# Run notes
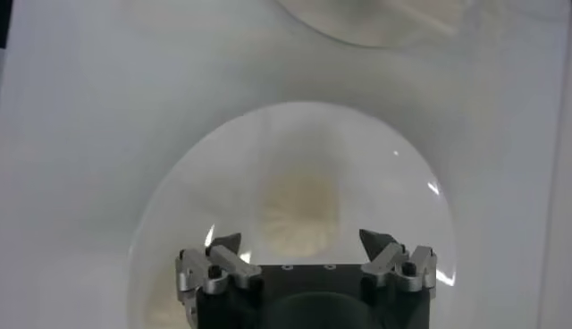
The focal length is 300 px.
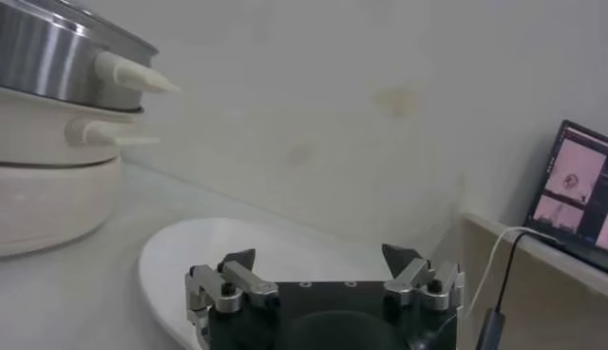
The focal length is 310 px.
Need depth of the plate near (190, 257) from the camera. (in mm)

roughly 369 millimeters

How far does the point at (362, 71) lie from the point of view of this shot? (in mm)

roughly 646 millimeters

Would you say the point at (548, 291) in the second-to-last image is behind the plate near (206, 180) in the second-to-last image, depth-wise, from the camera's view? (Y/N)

Y

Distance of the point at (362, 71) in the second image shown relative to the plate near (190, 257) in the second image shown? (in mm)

roughly 490 millimeters

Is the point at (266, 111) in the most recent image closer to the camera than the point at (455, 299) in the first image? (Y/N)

N

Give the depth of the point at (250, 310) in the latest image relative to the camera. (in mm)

roughly 143 millimeters

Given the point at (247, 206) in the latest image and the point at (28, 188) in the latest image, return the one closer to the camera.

the point at (28, 188) in the latest image

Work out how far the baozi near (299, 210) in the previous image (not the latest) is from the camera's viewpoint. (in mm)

roughly 279 millimeters

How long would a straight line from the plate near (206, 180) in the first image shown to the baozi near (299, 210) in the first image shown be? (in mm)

roughly 91 millimeters

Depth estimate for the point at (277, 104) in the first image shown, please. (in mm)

roughly 278 millimeters

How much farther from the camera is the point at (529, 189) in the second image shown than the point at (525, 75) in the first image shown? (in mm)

366 millimeters

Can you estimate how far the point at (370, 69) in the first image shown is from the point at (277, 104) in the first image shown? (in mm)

roughly 107 millimeters

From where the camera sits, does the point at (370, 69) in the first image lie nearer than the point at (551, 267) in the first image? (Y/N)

Y

